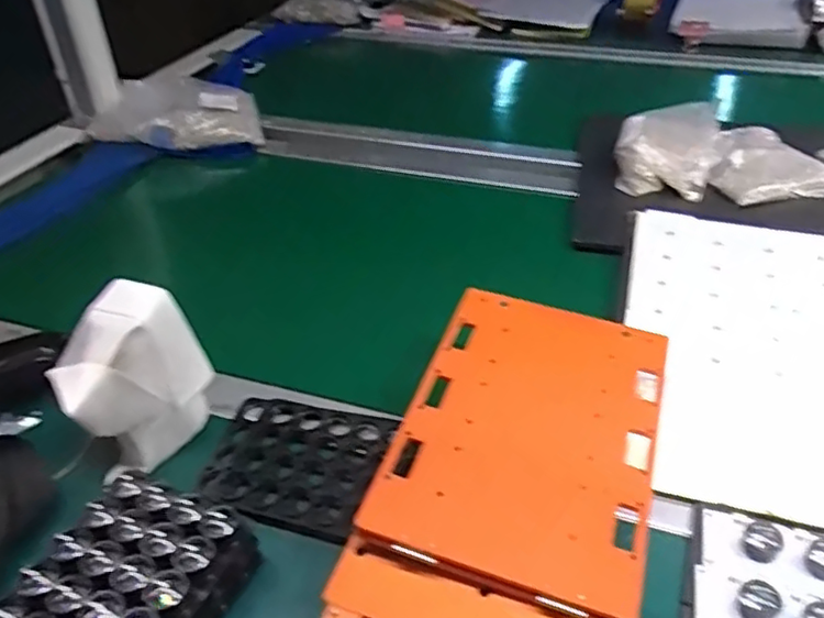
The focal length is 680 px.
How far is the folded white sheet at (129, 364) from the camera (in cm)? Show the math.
Opposite edges: (81, 315), (200, 430)
Real span ≈ 11.9 cm
Apparent span = √((200 - 81)² + (430 - 315)²) = 165 px
Distance = focal length · real span / apparent span = 680 · 11.9 / 165 = 49.0 cm
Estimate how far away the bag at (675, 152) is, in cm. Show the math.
Opposite edges: (613, 153), (723, 153)
Real span ≈ 13.5 cm
Apparent span = 723 - 613 = 110 px
Distance = focal length · real span / apparent span = 680 · 13.5 / 110 = 83.5 cm
